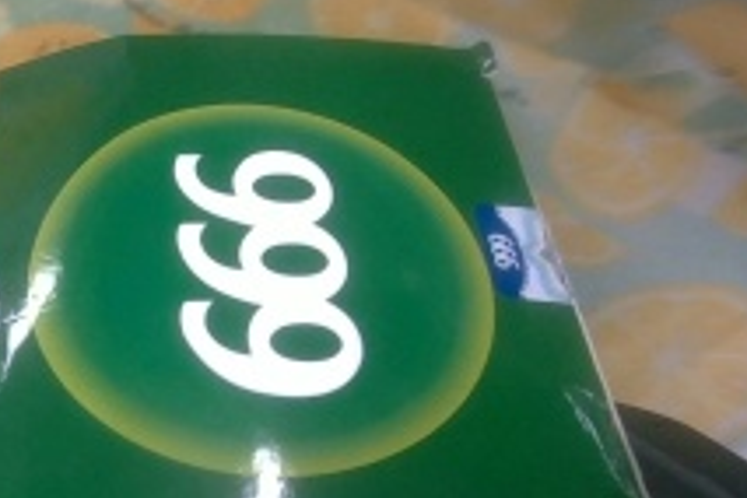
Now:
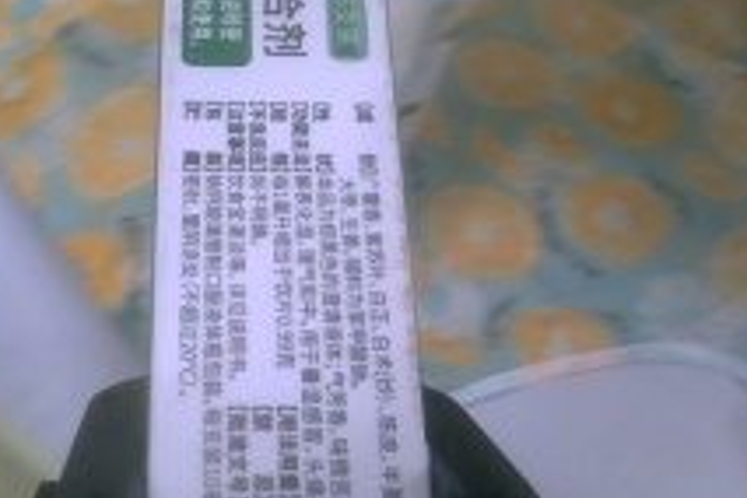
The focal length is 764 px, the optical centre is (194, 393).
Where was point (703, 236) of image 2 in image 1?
hidden
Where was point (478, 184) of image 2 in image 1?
hidden
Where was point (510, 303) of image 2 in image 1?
hidden
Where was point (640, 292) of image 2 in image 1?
hidden
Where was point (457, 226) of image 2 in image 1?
hidden
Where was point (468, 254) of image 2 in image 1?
hidden
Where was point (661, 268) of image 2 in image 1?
hidden
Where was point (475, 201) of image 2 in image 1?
hidden
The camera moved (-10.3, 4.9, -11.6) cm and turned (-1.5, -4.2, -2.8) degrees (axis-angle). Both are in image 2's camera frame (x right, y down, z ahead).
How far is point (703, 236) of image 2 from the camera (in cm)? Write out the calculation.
Same point in image 1: hidden, so can't triangulate
Depth by eye ≈ 33.7 cm
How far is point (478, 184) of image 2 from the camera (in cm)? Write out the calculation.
Same point in image 1: hidden, so can't triangulate
Depth by eye ≈ 33.9 cm
